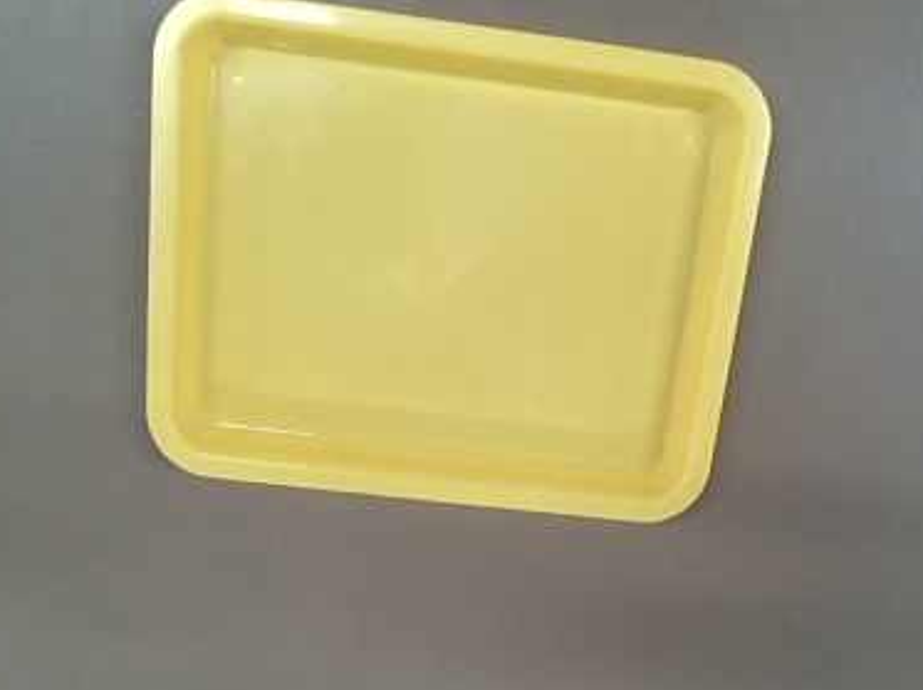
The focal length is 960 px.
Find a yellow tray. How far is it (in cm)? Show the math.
Location: (451, 248)
Opposite edges: (151, 225), (737, 303)
Apparent span = sqrt((737 - 151)^2 + (303 - 225)^2) = 591 px
Actual span ≈ 33.0 cm
Distance = focal length * actual span / apparent span = 960 * 33.0 / 591 = 53.6 cm
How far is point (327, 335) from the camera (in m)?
0.570
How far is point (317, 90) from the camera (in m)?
0.533
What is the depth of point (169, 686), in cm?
62.9
